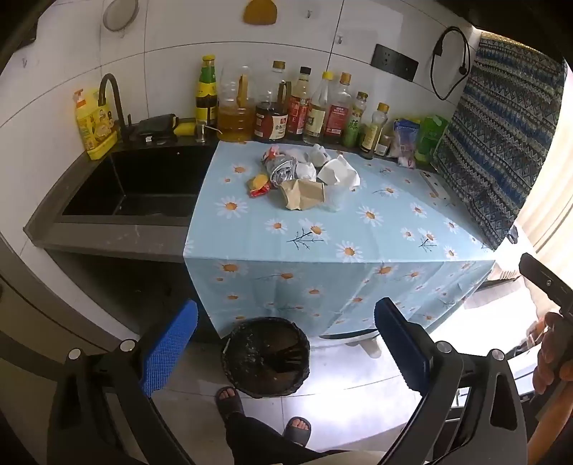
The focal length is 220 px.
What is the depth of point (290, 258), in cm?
37.8
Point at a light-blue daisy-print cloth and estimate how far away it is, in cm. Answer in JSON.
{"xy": [317, 267], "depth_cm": 39.9}
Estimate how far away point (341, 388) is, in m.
0.967
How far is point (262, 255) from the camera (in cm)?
37.3
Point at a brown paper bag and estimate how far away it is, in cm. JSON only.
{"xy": [303, 194], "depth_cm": 44.0}
